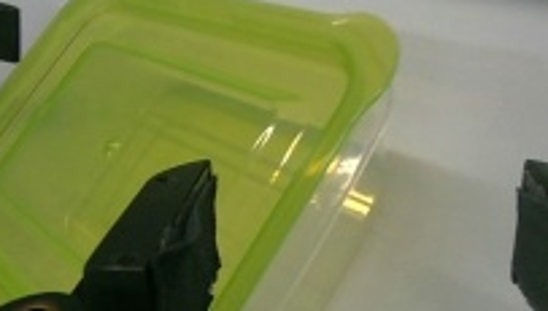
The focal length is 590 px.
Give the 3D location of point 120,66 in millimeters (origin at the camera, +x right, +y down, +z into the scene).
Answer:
(-54, -31, 212)

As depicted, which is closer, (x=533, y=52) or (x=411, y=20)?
(x=533, y=52)

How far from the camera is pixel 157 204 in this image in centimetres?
8.7

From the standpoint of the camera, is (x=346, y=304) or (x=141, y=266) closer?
(x=141, y=266)

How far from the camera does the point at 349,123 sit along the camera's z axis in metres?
0.132

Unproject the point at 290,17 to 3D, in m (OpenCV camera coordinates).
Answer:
(0.005, -0.037, 0.159)

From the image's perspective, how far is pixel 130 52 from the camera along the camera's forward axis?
0.209 metres

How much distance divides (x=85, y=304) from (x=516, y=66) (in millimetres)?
148

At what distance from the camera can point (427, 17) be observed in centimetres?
20.4

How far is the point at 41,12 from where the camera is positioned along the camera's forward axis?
36.0 cm

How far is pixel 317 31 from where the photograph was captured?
0.493 feet

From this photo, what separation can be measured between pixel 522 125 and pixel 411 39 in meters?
0.055

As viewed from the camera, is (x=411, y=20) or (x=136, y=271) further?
(x=411, y=20)

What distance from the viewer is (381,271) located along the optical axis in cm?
16.5

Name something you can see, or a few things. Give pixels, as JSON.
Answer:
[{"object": "container", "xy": [163, 155]}]

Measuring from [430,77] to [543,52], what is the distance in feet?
0.117

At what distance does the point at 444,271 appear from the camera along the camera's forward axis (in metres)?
0.156

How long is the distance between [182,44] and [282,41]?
0.148ft
